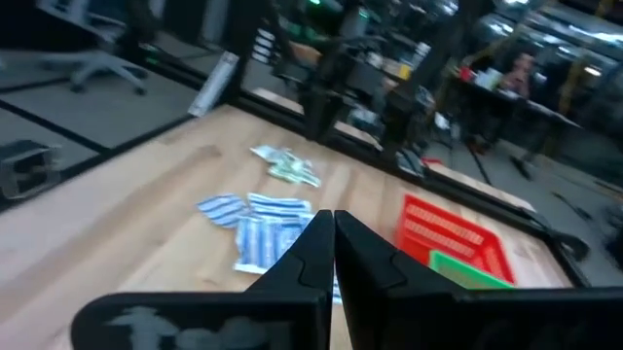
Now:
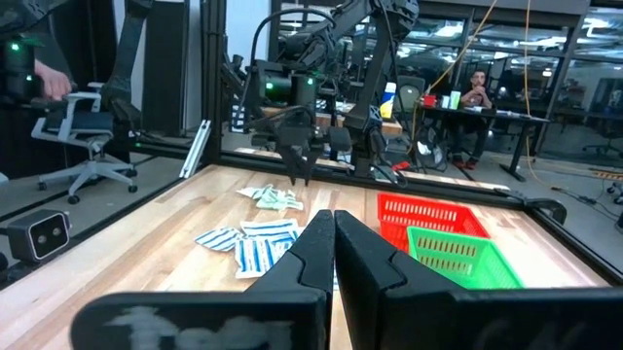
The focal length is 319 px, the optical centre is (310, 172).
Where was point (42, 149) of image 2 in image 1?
[50, 24]
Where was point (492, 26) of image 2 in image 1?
[558, 5]
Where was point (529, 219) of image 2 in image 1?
[548, 252]
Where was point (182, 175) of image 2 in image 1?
[193, 112]
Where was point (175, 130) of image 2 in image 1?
[194, 37]
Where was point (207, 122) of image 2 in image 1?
[231, 55]
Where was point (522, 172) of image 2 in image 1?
[532, 171]
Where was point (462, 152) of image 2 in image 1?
[479, 134]
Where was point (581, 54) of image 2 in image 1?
out of view
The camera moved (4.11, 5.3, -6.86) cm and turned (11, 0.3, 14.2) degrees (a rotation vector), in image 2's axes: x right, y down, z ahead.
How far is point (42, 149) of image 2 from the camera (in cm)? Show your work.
In image 1: (50, 24)
Lens distortion: small
With the camera's turn undone = (50, 24) rotated by (-11, -0.3, -14.2) degrees = (40, 156)
Shift in y = 156 − 149 = 7 px, too small to triangulate
Depth by eye ≈ 240.9 cm
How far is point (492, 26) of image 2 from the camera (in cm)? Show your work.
In image 1: (558, 5)
Lens distortion: small
With the camera's turn undone = (558, 5) rotated by (-11, -0.3, -14.2) degrees = (496, 28)
Shift in x = 496 − 492 = 4 px, too small to triangulate
Depth by eye ≈ 365.8 cm
